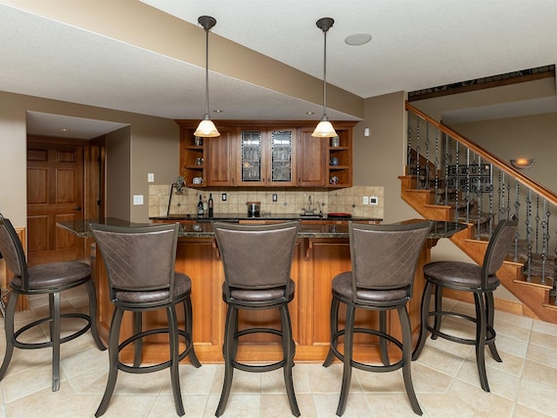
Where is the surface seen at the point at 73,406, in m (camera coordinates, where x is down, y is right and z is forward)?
(1.14, -1.18, 1.77)

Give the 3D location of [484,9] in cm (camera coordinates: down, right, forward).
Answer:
(-141, 145, 222)

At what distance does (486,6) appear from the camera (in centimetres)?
219

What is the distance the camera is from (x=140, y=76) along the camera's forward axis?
2.65 metres

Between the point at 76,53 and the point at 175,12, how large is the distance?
2.49 feet

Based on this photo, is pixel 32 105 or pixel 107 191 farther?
pixel 107 191

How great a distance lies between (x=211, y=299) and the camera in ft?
7.23

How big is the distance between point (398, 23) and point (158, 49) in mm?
1808

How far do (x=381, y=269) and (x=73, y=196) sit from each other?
5289 mm

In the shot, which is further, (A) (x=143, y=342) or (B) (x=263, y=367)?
(A) (x=143, y=342)

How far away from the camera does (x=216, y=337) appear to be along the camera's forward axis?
2.22 meters

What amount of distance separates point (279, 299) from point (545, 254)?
3118 millimetres

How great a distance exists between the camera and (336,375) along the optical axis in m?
2.09

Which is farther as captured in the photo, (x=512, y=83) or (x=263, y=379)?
(x=512, y=83)

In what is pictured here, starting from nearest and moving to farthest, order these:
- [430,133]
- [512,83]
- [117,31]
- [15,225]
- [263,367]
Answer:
1. [263,367]
2. [117,31]
3. [15,225]
4. [512,83]
5. [430,133]

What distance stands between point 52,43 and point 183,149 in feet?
8.17

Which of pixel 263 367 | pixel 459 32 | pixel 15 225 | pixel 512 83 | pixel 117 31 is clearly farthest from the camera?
pixel 512 83

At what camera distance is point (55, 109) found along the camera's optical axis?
3.38 meters

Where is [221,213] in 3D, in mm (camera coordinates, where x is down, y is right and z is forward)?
(75, -874, 4736)

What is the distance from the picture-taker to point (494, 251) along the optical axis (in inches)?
78.8

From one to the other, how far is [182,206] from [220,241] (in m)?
3.13

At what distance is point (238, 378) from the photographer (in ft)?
6.70

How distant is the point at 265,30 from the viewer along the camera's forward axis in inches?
97.9
